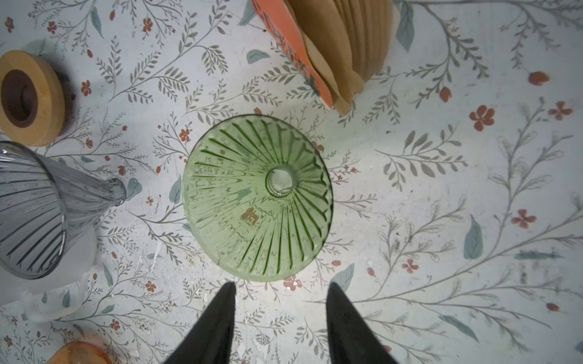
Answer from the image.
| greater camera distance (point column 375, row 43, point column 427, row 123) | point column 427, row 123 |
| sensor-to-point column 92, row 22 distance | 230 millimeters |
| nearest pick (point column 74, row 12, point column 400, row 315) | point column 400, row 315 |
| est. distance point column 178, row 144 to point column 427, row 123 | 237 millimeters |
